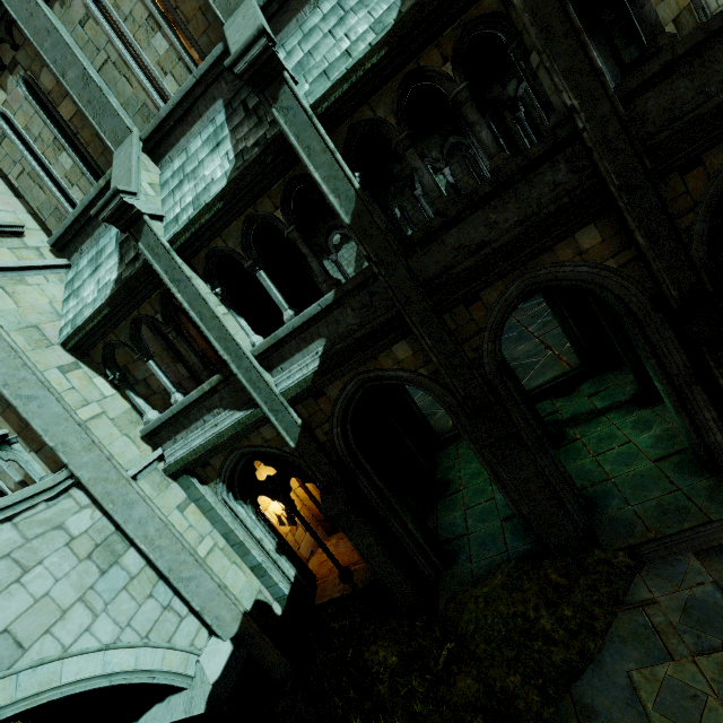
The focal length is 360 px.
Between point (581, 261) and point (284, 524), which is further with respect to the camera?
point (284, 524)

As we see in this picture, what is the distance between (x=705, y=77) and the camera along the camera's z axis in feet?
14.7

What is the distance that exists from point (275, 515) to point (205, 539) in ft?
7.55

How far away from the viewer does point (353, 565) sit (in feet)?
30.3

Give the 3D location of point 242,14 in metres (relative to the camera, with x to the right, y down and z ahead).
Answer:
(-1.95, -5.67, 5.90)

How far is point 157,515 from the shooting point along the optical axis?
677 centimetres

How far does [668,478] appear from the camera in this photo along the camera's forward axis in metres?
6.59

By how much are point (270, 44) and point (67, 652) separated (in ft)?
29.8

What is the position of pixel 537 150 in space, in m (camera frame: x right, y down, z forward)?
(2.38, -2.85, 4.89)

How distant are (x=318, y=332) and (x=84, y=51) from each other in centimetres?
717

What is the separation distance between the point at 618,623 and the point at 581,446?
3.98 m

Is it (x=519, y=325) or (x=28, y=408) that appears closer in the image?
(x=28, y=408)

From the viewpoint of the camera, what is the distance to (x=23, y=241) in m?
7.87

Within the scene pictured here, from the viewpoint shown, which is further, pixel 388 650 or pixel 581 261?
pixel 388 650

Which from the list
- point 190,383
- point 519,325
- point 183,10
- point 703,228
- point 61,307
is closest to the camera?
point 703,228

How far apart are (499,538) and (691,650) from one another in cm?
335

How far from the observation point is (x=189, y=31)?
21.4 ft

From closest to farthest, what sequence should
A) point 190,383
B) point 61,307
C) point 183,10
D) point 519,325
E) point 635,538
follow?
point 635,538 < point 183,10 < point 61,307 < point 190,383 < point 519,325

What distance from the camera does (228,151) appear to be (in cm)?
604

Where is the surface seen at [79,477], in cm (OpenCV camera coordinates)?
(-494, 203, 634)

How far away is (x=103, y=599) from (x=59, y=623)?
631mm

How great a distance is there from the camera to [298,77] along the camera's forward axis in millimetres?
5555

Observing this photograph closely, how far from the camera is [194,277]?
6461 millimetres
